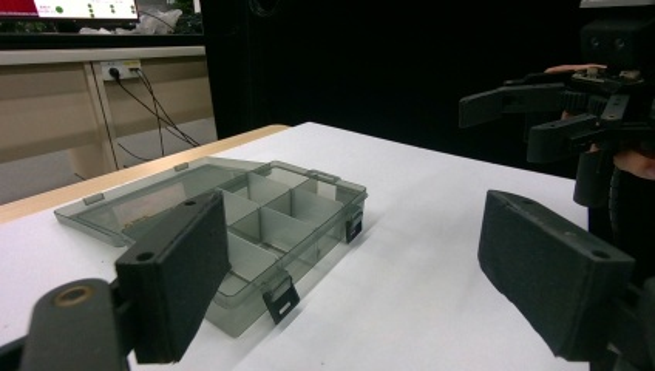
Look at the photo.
- d(the box at (263,224), pixel (390,336)): 149 millimetres
- d(pixel (145,127), pixel (298,214)): 1596 millimetres
- d(pixel (515,207), pixel (5,139)): 1622 millimetres
- d(pixel (283,317), pixel (206,183)): 247 millimetres
- viewer distance to pixel (283,317): 243 millimetres
- farther target (pixel (206,183), the box at (263,224)): Pixel (206,183)
- pixel (390,336) depth: 237 millimetres
- far object pixel (298,214) vs pixel (515,207): Pixel (298,214)
